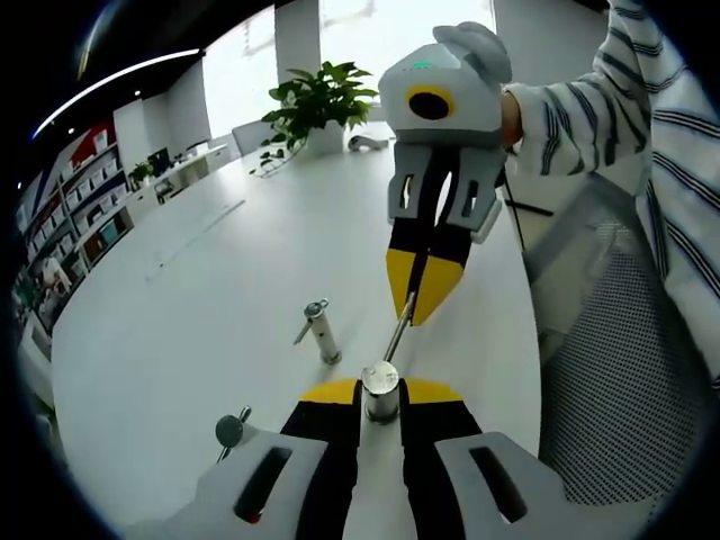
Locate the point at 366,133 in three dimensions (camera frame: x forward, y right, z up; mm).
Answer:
(1101, -51, 751)

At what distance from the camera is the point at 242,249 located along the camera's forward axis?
13.01 inches

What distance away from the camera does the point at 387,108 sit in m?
0.12

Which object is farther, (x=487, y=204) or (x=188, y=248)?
(x=188, y=248)

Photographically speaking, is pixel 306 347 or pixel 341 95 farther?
pixel 341 95

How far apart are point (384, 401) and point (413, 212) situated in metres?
0.12

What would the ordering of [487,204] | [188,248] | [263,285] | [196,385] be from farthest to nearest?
[188,248]
[263,285]
[196,385]
[487,204]

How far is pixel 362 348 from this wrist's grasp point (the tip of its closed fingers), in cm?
8.7

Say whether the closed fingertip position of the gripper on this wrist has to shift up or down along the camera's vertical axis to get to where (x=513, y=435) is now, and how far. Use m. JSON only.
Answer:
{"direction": "down", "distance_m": 0.064}

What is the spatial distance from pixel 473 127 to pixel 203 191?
875 mm

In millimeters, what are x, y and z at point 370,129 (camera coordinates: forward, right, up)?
(1217, -31, 856)

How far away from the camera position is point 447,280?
0.458 feet

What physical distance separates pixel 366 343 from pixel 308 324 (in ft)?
0.23

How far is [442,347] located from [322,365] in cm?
10.5

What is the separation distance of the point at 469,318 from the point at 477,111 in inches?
7.11

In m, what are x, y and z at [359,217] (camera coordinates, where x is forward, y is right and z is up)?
(0.376, -0.026, 0.093)

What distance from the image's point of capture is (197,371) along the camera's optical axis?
0.574ft

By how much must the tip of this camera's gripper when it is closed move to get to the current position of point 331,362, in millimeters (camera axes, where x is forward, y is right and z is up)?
(74, -41, -15)

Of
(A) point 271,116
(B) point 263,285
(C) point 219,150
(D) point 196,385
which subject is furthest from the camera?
(C) point 219,150

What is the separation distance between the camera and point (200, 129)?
272.7 centimetres

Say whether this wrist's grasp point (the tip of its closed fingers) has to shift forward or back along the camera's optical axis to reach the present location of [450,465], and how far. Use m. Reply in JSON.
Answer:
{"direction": "back", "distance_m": 0.070}

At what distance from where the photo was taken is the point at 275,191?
1.674ft

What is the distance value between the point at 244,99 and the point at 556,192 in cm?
404.5

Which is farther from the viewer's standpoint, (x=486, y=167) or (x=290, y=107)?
(x=290, y=107)

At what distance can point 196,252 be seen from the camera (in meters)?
0.34

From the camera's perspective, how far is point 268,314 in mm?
232

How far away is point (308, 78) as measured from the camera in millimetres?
584
